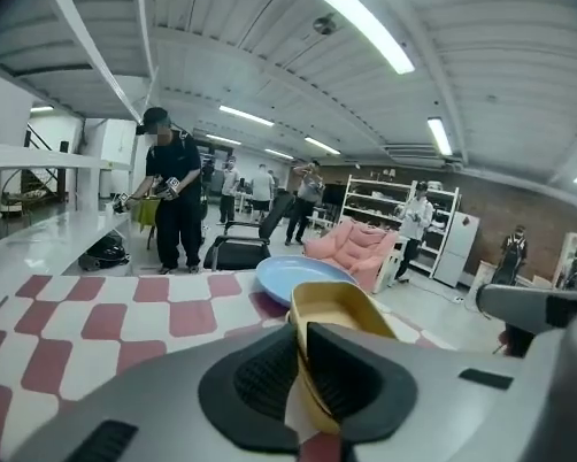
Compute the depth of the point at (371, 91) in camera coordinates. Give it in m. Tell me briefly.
The camera is 2.13 metres from the point at (371, 91).

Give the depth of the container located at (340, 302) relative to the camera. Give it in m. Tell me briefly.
Around 0.15 metres.

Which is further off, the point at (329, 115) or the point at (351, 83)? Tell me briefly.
The point at (329, 115) is deeper.

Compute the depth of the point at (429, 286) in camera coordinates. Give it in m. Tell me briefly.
About 2.52 metres.

